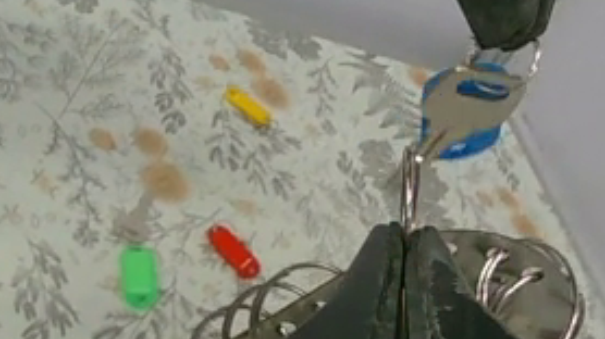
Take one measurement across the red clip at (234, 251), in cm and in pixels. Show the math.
True span ≈ 5.0 cm
Edges: (211, 228), (258, 275)
Span in the image = sqrt((258 - 211)^2 + (275 - 228)^2) = 66 px
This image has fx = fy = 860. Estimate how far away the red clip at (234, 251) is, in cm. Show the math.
Distance from the camera = focal length * true span / span in the image = 860 * 5.0 / 66 = 65.2 cm
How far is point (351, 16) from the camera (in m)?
1.010
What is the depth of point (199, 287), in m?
0.591
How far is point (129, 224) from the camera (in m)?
0.592
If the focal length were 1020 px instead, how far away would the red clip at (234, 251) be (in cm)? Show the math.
Distance from the camera = focal length * true span / span in the image = 1020 * 5.0 / 66 = 77.3 cm
